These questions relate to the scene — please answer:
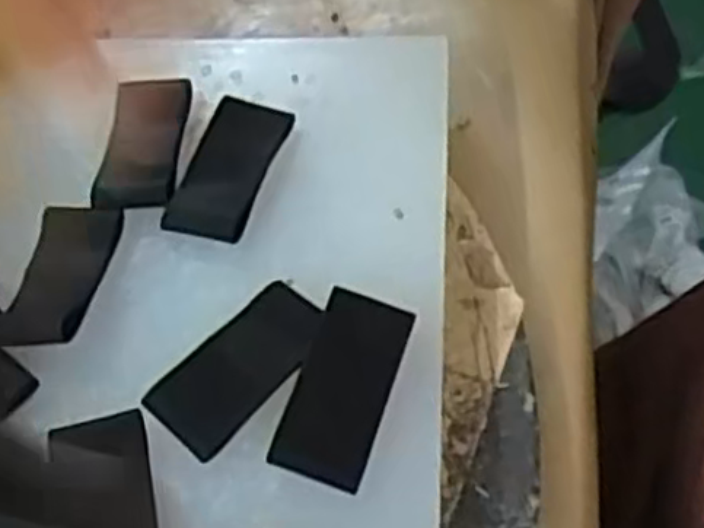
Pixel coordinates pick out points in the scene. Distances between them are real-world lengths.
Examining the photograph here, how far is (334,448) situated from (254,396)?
30 millimetres

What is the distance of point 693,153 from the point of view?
1.270 m

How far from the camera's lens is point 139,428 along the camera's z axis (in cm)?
29.2

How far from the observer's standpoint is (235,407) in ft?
0.962

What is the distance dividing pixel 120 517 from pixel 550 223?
19.2 cm

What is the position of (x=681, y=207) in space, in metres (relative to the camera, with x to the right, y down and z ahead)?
(0.398, -0.068, 1.162)

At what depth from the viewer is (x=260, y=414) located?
0.296m

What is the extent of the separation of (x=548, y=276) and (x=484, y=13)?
14.2 centimetres

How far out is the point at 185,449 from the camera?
0.289 meters

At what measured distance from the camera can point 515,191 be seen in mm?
381

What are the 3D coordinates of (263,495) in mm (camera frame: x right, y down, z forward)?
(-26, 67, 280)

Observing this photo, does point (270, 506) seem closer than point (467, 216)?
Yes

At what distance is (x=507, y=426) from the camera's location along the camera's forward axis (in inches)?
12.30

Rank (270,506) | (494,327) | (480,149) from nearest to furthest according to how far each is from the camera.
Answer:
1. (270,506)
2. (494,327)
3. (480,149)

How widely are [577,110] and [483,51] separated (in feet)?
0.158

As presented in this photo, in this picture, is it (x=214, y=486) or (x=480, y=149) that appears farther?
(x=480, y=149)

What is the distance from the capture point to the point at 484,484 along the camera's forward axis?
301mm

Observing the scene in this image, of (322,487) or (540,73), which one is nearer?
(322,487)

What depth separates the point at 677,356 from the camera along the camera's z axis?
1.561 feet

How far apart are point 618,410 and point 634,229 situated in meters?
0.720

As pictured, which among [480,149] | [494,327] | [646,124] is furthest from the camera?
[646,124]

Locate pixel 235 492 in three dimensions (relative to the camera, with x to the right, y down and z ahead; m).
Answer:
(-0.034, 0.066, 0.281)

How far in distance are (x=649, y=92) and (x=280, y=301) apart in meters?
1.138
